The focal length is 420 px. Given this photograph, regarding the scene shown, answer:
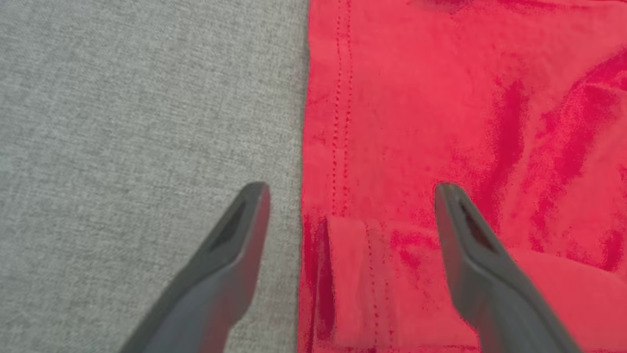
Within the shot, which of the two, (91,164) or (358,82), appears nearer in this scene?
(91,164)

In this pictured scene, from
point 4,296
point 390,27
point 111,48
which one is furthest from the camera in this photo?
point 390,27

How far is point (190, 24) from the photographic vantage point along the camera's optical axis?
0.159m

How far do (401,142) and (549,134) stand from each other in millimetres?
72

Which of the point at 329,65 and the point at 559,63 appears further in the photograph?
the point at 559,63

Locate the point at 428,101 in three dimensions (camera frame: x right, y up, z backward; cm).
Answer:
(4.8, 3.2, -17.6)

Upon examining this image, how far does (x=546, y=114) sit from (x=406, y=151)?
71 millimetres

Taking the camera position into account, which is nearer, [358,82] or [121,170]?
[121,170]

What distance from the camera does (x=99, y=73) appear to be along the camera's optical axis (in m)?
0.146

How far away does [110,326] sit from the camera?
125 mm

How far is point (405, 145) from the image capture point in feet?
0.547

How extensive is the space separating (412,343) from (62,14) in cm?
16.4

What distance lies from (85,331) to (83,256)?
2.2 centimetres

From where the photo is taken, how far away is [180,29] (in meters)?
0.158

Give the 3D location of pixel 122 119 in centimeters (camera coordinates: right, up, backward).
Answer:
(-6.3, 1.9, -14.2)

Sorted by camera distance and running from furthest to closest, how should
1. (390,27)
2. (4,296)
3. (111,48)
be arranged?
(390,27) → (111,48) → (4,296)

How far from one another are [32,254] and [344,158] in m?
0.102

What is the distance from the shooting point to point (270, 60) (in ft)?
0.531

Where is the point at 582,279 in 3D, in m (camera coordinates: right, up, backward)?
(0.103, -0.040, -0.154)

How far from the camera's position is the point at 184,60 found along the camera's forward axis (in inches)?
6.06

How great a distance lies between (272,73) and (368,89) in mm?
38

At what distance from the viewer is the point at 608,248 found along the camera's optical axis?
0.173 m

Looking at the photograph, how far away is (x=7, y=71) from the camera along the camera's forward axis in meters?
0.139
